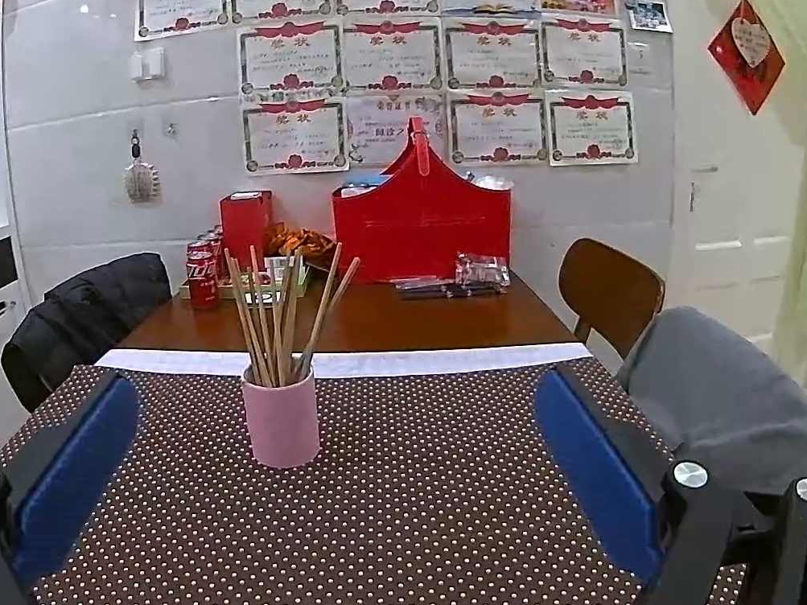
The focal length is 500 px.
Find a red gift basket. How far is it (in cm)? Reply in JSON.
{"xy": [407, 228], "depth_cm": 111.9}
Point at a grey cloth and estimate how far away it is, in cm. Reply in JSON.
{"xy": [711, 392], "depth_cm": 50.7}
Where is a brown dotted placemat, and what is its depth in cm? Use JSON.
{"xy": [421, 588], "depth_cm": 33.6}
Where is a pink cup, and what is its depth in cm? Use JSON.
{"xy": [282, 425], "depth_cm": 50.6}
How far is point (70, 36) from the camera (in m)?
1.269
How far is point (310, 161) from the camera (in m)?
1.306
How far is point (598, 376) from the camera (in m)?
0.635
